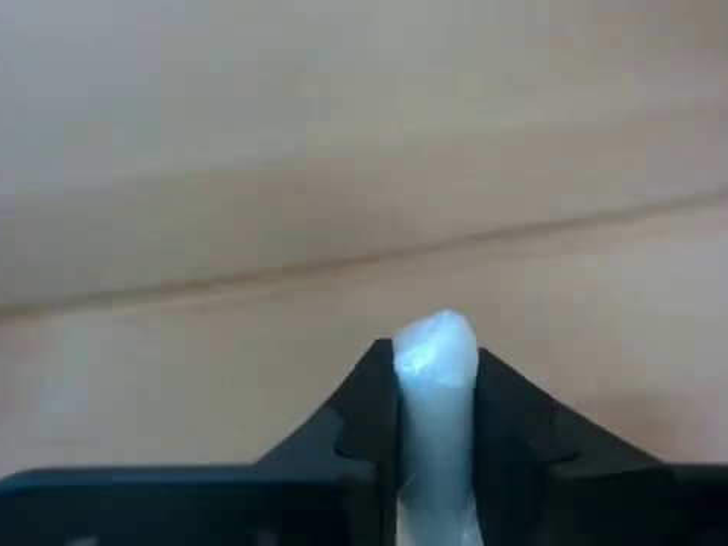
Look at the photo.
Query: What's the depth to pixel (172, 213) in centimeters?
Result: 14.3
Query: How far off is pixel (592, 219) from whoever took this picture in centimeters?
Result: 15.9
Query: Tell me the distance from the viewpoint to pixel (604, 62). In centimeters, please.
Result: 15.3
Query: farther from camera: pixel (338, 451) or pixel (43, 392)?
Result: pixel (43, 392)
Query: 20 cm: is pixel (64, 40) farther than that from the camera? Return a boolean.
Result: false
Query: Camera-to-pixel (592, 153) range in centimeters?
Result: 15.6
